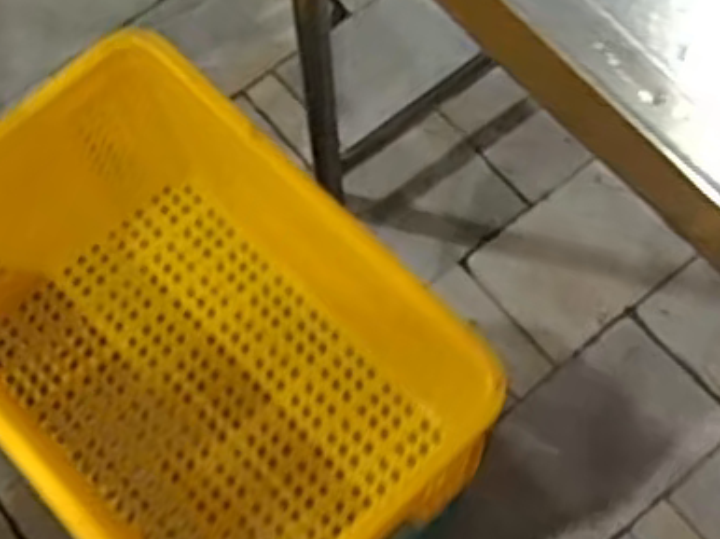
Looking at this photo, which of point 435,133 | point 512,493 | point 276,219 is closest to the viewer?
point 276,219

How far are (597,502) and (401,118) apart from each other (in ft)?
1.887

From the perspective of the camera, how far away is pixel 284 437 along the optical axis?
116.2 centimetres

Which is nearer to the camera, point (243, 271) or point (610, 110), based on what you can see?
point (610, 110)

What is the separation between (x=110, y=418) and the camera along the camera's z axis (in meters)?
1.165

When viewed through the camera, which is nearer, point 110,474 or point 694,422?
point 110,474

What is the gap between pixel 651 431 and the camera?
4.589 ft

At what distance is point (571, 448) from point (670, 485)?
0.128m

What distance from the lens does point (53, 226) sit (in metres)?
1.194

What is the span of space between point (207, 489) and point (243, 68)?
72.1cm

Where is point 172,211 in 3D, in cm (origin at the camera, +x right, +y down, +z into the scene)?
(-21.1, -6.5, 126.0)

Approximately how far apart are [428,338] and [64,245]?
1.494 feet

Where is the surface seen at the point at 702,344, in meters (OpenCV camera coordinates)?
(0.436, 0.095, 1.425)

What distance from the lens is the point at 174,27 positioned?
5.489 ft

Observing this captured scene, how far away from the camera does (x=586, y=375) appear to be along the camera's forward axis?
142.7cm

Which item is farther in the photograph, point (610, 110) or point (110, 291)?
point (110, 291)

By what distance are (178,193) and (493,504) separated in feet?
1.739

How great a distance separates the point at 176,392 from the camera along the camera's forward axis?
118.3 cm

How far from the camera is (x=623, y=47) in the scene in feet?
2.048

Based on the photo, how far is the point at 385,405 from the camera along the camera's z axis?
3.826 ft

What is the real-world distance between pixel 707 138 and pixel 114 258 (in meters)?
0.788

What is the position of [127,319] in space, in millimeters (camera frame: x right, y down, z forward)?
(-253, 55, 1215)

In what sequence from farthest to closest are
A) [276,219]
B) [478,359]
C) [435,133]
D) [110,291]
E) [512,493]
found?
1. [435,133]
2. [512,493]
3. [110,291]
4. [276,219]
5. [478,359]
